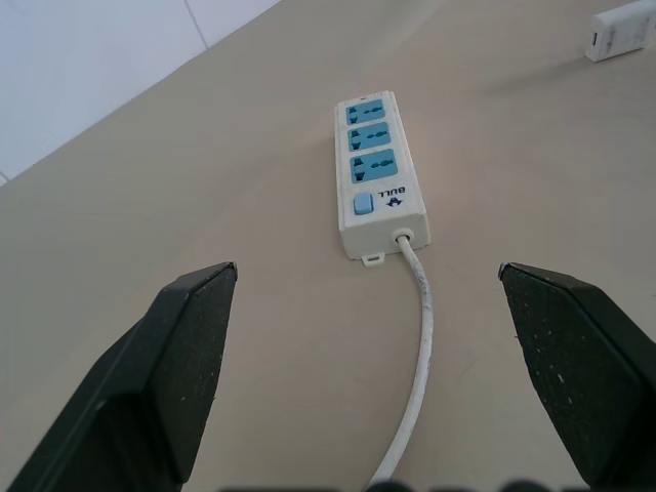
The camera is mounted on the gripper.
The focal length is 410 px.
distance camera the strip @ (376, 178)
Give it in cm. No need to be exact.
27
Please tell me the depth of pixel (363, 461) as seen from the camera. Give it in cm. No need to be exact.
19
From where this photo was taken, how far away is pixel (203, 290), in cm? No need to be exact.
8
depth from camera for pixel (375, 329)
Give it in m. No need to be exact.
0.24
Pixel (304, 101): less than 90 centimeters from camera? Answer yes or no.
yes
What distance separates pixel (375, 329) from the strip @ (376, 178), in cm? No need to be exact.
10
